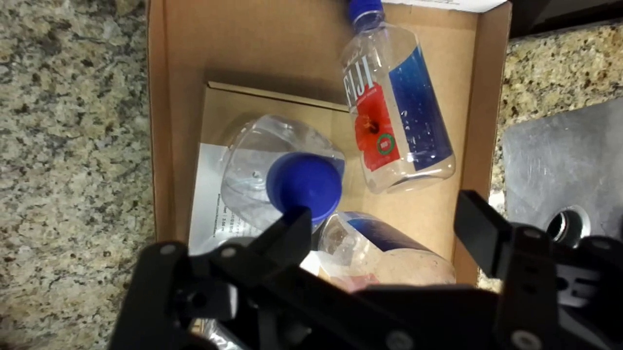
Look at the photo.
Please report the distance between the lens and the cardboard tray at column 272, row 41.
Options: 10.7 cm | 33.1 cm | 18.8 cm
33.1 cm

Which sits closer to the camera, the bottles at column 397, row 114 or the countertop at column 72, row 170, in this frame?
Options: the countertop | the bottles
the bottles

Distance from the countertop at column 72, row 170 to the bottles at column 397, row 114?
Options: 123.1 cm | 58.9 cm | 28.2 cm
28.2 cm

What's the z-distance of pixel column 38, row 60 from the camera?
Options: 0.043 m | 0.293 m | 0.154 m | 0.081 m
0.293 m

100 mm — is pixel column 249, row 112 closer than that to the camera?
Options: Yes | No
No

